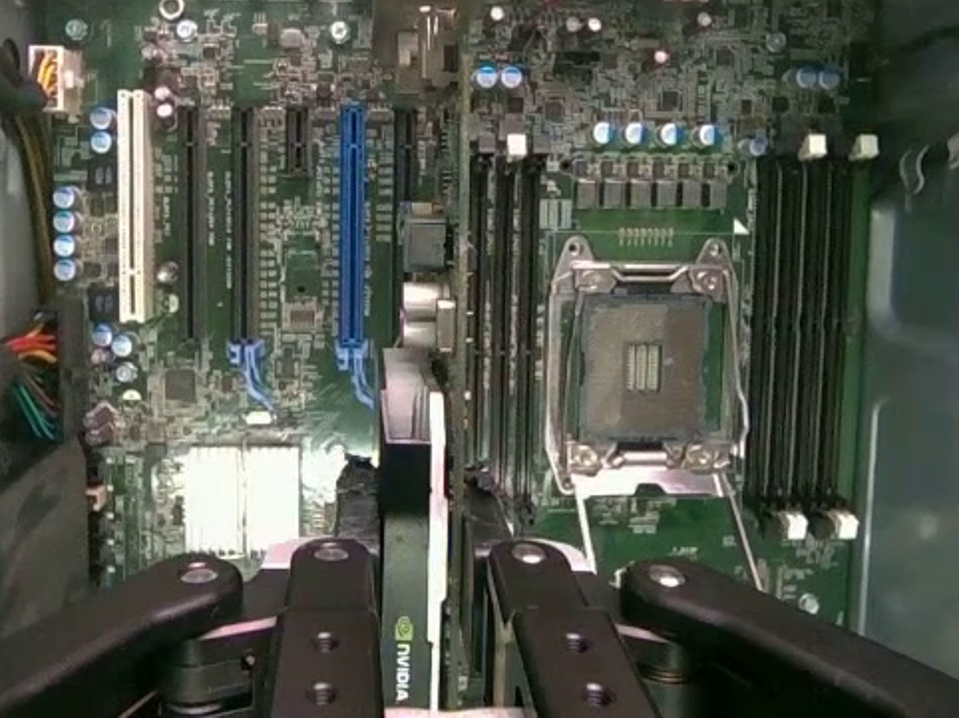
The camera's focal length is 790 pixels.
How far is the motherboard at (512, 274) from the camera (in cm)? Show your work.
Real size ≈ 31.7 cm
Edge pixels: (57, 257), (862, 288)
Size in the image = √((862 - 57)² + (288 - 257)²) = 806 px
Distance from the camera = focal length · real size / size in the image = 790 · 31.7 / 806 = 31.1 cm
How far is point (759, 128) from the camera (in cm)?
30.7
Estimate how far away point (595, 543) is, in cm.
31.4
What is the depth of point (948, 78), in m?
0.268
